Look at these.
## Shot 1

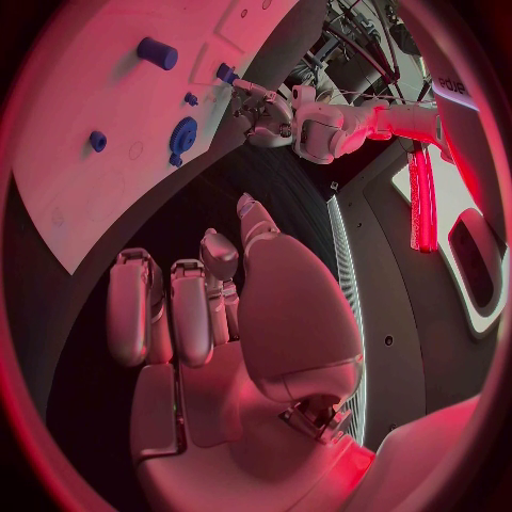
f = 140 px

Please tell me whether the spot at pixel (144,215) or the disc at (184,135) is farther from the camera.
The spot at pixel (144,215)
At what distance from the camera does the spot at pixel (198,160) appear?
1.2 feet
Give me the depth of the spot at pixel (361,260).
4.9 feet
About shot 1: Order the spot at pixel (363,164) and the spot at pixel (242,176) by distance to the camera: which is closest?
The spot at pixel (242,176)
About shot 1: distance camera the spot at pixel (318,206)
7.3 feet
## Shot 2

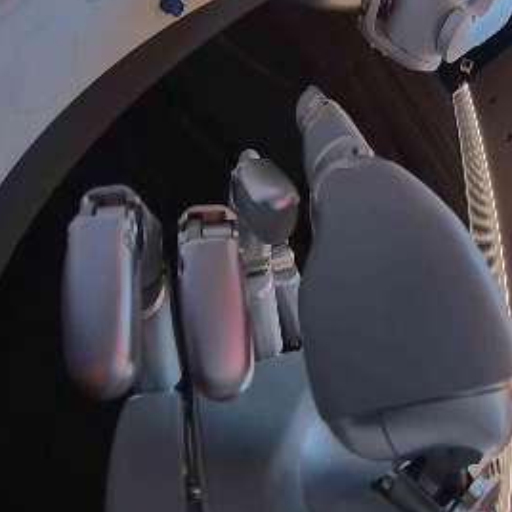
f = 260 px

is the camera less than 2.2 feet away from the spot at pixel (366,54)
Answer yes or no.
No
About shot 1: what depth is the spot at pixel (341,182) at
7.9 feet
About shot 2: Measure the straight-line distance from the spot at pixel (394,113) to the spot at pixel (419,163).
0.9 feet
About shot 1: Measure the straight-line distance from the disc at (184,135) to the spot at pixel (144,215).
0.6 feet
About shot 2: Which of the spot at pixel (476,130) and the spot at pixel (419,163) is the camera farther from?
The spot at pixel (476,130)
